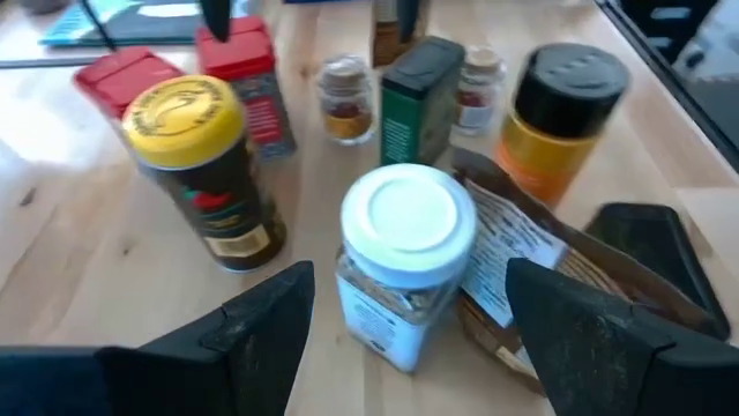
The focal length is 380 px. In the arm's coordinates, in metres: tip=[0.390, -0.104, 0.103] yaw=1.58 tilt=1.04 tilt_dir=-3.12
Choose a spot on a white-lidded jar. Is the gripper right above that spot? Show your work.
White-lidded jar: pixel (403, 260)
Going straight down, the gripper lands at: (404, 295)
Gap right in the picture ≈ 0.000 m
Gap up in the picture ≈ 0.007 m
Picture right, in the arm's axes = (cos(yaw), sin(yaw)) = (cos(1.58), sin(1.58)) = (-0.009, 1.000)
Picture up, in the arm's axes = (-sin(yaw), cos(yaw)) = (-1.000, -0.009)
Move = gap right · picture right + gap up · picture up = 0.000 · (-0.009, 1.000) + 0.007 · (-1.000, -0.009) = (-0.007, 0.000) m
Target = tip + move = (0.390, -0.104) + (-0.007, 0.000) = (0.383, -0.104) m
Distance to move = √((-0.007)² + 0.000²) = 0.007 m
Lined up (within 0.02 m)? 0.007 < 0.02, so yes
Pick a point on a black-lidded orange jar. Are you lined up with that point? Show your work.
Black-lidded orange jar: pixel (559, 110)
Going straight down, the gripper lands at: (404, 295)
Gap right in the picture ≈ 0.072 m
Gap up in the picture ≈ 0.082 m
Picture right, in the arm's axes = (cos(yaw), sin(yaw)) = (cos(1.58), sin(1.58)) = (-0.009, 1.000)
Picture up, in the arm's axes = (-sin(yaw), cos(yaw)) = (-1.000, -0.009)
Move = gap right · picture right + gap up · picture up = 0.072 · (-0.009, 1.000) + 0.082 · (-1.000, -0.009) = (-0.083, 0.071) m
Target = tip + move = (0.390, -0.104) + (-0.083, 0.071) = (0.307, -0.033) m
Distance to move = √((-0.083)² + 0.071²) = 0.109 m
Lined up (within 0.02 m)? 0.109 ≥ 0.02, so no
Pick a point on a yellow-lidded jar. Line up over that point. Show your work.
Yellow-lidded jar: pixel (203, 162)
Going straight down, the gripper lands at: (404, 295)
Gap right in the picture ≈ -0.080 m
Gap up in the picture ≈ 0.060 m
Picture right, in the arm's axes = (cos(yaw), sin(yaw)) = (cos(1.58), sin(1.58)) = (-0.009, 1.000)
Picture up, in the arm's axes = (-sin(yaw), cos(yaw)) = (-1.000, -0.009)
Move = gap right · picture right + gap up · picture up = -0.080 · (-0.009, 1.000) + 0.060 · (-1.000, -0.009) = (-0.059, -0.081) m
Target = tip + move = (0.390, -0.104) + (-0.059, -0.081) = (0.331, -0.185) m
Distance to move = √((-0.059)² + (-0.081)²) = 0.100 m
Lined up already (within 0.02 m)? 0.100 ≥ 0.02, so no
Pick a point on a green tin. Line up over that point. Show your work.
Green tin: pixel (418, 98)
Going straight down, the gripper lands at: (404, 295)
Gap right in the picture ≈ 0.015 m
Gap up in the picture ≈ 0.128 m
Picture right, in the arm's axes = (cos(yaw), sin(yaw)) = (cos(1.58), sin(1.58)) = (-0.009, 1.000)
Picture up, in the arm's axes = (-sin(yaw), cos(yaw)) = (-1.000, -0.009)
Move = gap right · picture right + gap up · picture up = 0.015 · (-0.009, 1.000) + 0.128 · (-1.000, -0.009) = (-0.128, 0.014) m
Target = tip + move = (0.390, -0.104) + (-0.128, 0.014) = (0.262, -0.090) m
Distance to move = √((-0.128)² + 0.014²) = 0.129 m
Lined up already (within 0.02 m)? 0.129 ≥ 0.02, so no
